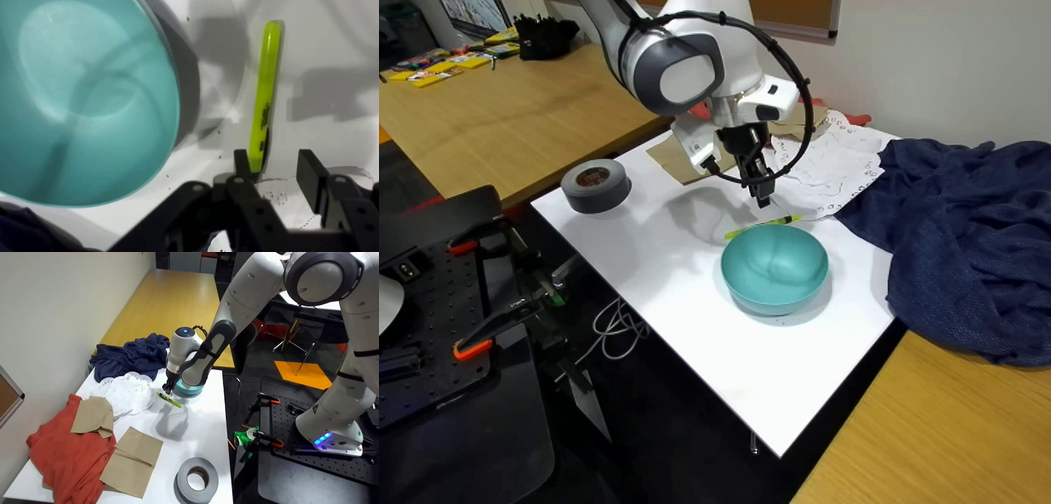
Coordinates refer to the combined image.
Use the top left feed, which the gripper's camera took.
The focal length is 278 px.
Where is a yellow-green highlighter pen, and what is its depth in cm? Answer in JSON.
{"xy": [264, 95], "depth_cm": 21.9}
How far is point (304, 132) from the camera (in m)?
0.249
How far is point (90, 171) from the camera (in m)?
0.221
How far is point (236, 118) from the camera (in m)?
0.242
